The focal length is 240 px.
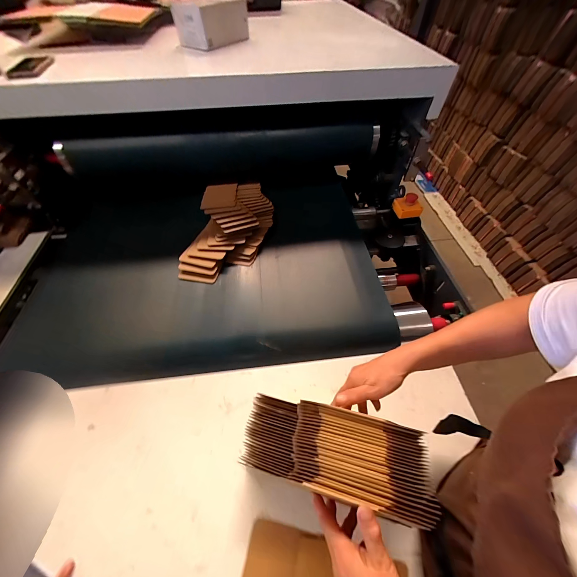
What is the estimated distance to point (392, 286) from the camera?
0.838m

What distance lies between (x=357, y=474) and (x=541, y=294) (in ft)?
1.094

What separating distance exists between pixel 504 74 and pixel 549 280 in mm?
1568

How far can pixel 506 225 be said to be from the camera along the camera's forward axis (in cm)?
181.7

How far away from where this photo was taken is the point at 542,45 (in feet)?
5.004

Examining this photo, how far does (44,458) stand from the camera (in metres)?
0.489

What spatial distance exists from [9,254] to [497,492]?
1.257 meters

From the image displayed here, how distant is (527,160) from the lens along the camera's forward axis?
1.676 meters

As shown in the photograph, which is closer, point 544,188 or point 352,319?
point 352,319

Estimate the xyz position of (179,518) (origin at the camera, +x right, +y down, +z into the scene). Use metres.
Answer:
(-0.199, 0.419, 0.443)

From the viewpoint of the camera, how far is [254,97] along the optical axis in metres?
0.702

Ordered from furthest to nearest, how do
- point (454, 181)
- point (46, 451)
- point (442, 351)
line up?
point (454, 181)
point (46, 451)
point (442, 351)

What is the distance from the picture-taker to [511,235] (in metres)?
1.771

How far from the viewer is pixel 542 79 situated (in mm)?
1548

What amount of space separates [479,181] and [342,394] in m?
2.518

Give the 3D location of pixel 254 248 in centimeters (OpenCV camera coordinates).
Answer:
(-10.8, -12.6, 76.1)

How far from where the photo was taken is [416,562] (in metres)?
0.398

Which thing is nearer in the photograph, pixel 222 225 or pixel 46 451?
pixel 46 451

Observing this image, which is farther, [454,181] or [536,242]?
[454,181]

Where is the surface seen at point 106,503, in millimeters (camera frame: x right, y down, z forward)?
(-336, 398, 450)

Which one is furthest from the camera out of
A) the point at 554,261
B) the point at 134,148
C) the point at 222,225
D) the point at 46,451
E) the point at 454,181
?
the point at 454,181

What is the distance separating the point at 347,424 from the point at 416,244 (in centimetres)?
71.6

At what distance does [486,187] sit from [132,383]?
2.660 metres
